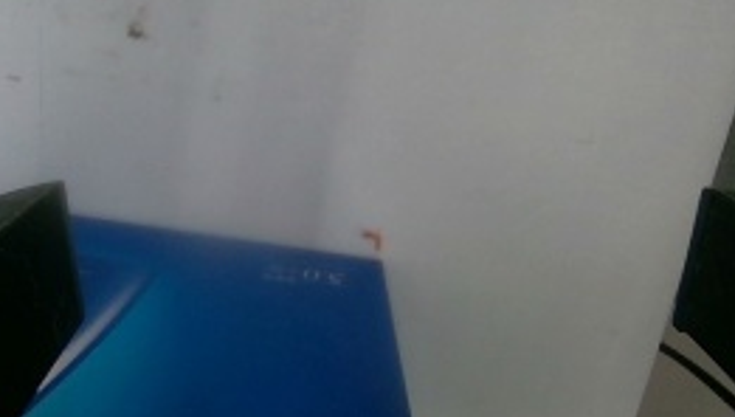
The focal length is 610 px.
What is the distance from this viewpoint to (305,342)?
204mm

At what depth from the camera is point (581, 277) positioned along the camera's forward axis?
11.52 inches

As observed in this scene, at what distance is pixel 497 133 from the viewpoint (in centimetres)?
26.8

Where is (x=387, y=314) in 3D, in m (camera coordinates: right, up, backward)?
(0.007, -0.040, -0.235)

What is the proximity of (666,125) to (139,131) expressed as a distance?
227 mm

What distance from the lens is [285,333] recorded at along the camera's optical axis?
0.206 metres

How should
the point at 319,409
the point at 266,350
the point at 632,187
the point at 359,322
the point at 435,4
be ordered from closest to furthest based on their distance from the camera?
the point at 319,409 < the point at 266,350 < the point at 359,322 < the point at 435,4 < the point at 632,187

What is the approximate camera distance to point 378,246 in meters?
0.282

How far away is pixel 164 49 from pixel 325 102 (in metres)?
0.071

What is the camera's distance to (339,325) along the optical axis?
217 mm

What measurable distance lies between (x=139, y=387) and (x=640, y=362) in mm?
243

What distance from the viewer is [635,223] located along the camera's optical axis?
0.286 meters

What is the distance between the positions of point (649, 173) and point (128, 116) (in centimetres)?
22.8

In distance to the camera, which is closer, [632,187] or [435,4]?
[435,4]

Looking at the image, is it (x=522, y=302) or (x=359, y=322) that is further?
(x=522, y=302)

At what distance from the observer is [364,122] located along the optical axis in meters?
0.262

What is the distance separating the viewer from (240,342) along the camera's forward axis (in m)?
0.196

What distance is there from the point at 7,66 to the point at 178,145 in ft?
0.259

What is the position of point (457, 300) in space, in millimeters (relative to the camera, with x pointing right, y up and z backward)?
(41, -43, -293)

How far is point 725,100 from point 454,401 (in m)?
0.183

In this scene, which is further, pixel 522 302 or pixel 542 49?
pixel 522 302

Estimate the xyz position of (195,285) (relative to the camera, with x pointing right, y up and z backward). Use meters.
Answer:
(-0.065, -0.029, -0.225)

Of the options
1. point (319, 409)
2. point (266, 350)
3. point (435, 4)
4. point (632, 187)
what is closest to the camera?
point (319, 409)
